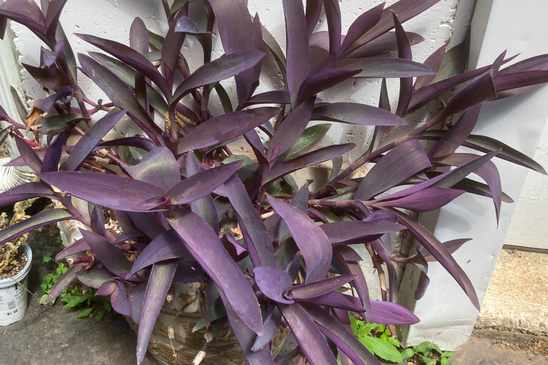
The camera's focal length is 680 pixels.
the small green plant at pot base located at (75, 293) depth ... 44.2 inches
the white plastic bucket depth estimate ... 41.4 inches
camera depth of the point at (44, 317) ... 43.8 inches
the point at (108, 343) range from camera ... 42.3 inches
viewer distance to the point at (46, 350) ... 42.0 inches
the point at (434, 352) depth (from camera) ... 43.1 inches
